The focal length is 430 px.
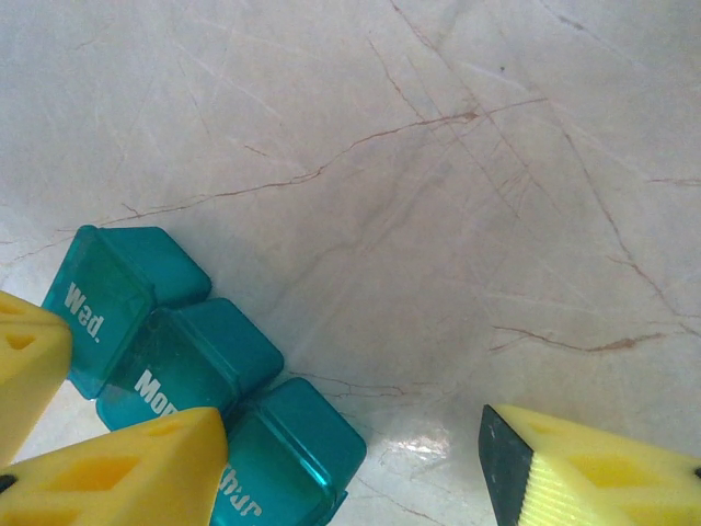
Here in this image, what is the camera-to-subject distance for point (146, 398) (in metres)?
0.10

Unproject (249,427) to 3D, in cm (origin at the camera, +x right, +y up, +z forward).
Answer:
(-2.0, -3.5, 9.1)

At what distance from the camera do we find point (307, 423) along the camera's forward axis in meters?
0.10

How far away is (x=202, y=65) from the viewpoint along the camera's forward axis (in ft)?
0.37

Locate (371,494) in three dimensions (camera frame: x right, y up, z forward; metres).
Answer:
(0.007, -0.057, 0.106)

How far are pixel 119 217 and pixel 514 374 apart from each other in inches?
4.58

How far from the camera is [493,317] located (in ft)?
0.30

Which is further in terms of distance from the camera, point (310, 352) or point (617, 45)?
point (310, 352)

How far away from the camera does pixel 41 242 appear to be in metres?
0.14

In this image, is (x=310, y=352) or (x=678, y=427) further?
(x=310, y=352)

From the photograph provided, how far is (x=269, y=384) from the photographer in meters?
0.11

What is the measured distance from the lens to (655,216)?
0.254 ft

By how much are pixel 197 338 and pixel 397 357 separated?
45 mm

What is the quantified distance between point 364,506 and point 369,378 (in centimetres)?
3.4

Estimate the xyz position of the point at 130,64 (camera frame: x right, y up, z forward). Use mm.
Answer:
(-61, 57, 121)

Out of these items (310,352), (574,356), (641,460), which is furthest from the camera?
(310,352)

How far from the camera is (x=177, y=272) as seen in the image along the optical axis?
108 millimetres

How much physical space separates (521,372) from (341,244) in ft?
0.16

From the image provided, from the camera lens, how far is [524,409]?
85mm

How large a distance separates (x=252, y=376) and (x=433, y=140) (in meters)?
0.07

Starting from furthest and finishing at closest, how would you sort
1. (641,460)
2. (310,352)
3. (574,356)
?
1. (310,352)
2. (574,356)
3. (641,460)

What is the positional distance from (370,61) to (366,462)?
9.4cm
